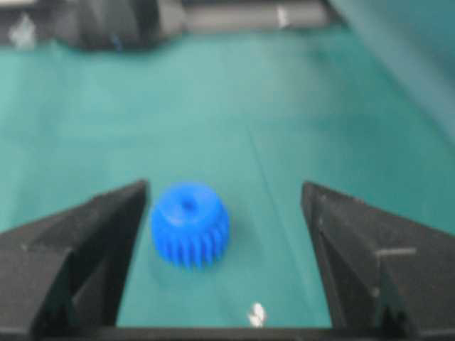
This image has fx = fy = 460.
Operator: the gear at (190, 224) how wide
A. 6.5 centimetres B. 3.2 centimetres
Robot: A
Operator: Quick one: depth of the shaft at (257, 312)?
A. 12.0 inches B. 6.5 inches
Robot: A
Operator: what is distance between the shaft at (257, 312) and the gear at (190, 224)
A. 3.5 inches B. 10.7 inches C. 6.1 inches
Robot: A
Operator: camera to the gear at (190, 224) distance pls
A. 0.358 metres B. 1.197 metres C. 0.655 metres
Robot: A
